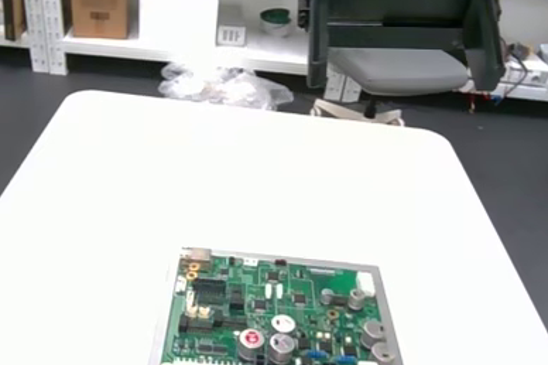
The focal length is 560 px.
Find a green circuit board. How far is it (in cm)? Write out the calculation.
Location: (326, 323)
Endpoints: (168, 314), (386, 336)
Span in the image = √((386 − 168)² + (336 − 314)²) = 219 px
Real span ≈ 17.2 cm
Depth = focal length × real span ÷ span in the image = 560 × 17.2 ÷ 219 = 44.0 cm
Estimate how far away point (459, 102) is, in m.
3.001
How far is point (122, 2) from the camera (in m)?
2.517
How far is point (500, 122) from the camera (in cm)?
286.9
